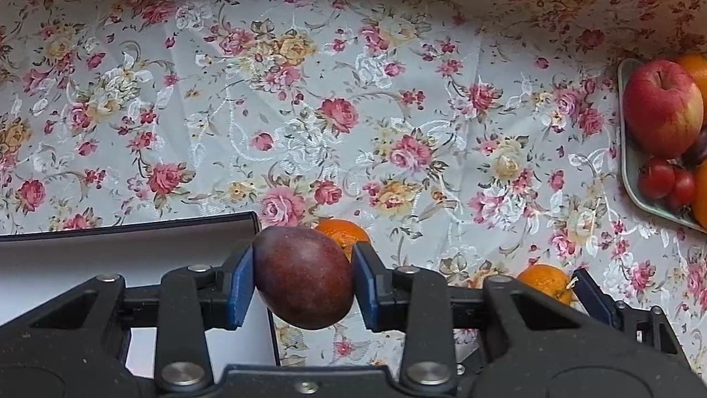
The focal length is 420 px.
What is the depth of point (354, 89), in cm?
29.6
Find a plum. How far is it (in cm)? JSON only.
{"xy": [302, 276], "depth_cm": 12.1}
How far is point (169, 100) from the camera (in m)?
0.292
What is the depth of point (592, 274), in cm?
24.8
